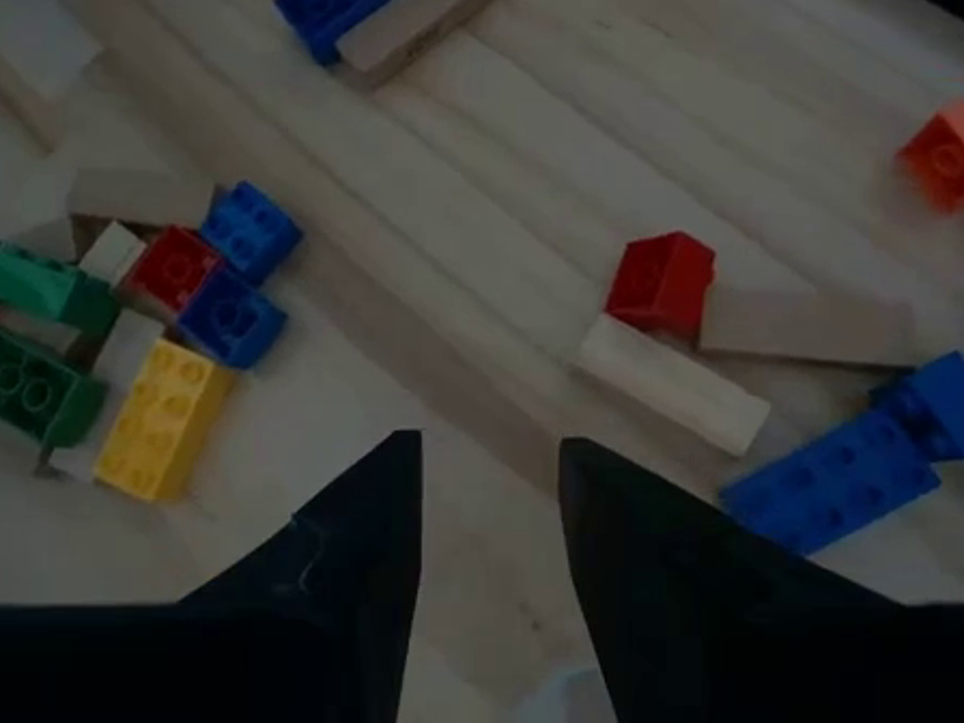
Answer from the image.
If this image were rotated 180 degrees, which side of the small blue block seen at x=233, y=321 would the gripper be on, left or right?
Left
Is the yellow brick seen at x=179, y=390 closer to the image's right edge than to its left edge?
No
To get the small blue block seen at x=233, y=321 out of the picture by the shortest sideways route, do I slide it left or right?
Left
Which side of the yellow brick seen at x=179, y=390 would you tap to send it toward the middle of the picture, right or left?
Left
